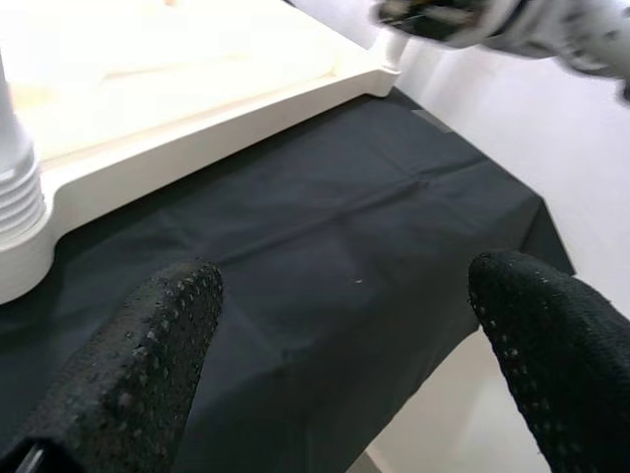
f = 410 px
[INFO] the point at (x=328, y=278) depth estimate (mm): 302
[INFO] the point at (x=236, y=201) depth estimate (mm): 324
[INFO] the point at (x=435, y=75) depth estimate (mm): 523
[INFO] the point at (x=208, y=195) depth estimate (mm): 319
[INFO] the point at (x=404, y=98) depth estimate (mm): 537
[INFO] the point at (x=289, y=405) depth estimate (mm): 250
